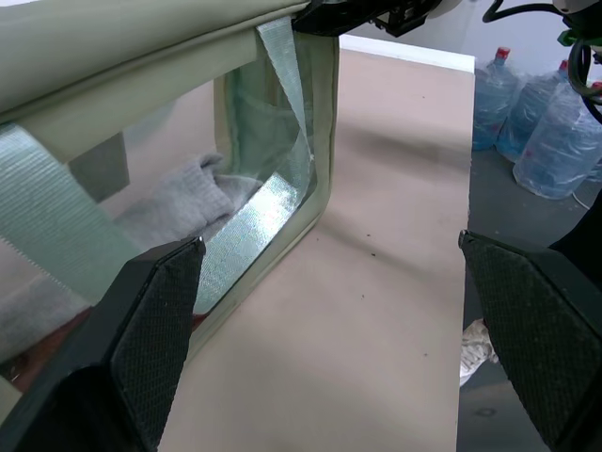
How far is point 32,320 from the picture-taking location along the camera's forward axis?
0.562 feet

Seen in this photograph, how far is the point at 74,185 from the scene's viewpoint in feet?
0.363

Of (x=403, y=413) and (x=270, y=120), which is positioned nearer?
(x=403, y=413)

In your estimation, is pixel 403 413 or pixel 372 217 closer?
pixel 403 413

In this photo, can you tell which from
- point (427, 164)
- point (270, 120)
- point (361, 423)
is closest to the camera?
point (361, 423)

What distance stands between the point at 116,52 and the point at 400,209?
0.241 meters

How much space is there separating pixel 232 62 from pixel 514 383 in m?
0.153

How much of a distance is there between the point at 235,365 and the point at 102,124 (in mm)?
136

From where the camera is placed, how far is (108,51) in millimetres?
108

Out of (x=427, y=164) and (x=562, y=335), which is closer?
(x=562, y=335)

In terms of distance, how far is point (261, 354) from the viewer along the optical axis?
203mm

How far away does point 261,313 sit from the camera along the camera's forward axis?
0.223m

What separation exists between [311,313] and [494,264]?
153 millimetres

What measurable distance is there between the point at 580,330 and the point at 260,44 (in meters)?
0.168

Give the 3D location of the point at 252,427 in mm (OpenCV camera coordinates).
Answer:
(-23, 96, 175)

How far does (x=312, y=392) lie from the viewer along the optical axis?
0.190 m

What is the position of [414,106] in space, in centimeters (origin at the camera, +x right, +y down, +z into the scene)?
(13.8, -14.6, 45.7)

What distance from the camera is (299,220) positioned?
0.847 ft

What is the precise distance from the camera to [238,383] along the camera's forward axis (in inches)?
7.49

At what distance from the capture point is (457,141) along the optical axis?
39.8 cm

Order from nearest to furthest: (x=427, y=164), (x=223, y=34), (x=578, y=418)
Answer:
1. (x=578, y=418)
2. (x=223, y=34)
3. (x=427, y=164)

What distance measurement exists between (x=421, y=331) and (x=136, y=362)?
19.1cm

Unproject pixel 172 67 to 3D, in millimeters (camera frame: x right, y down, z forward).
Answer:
(-46, -57, 132)
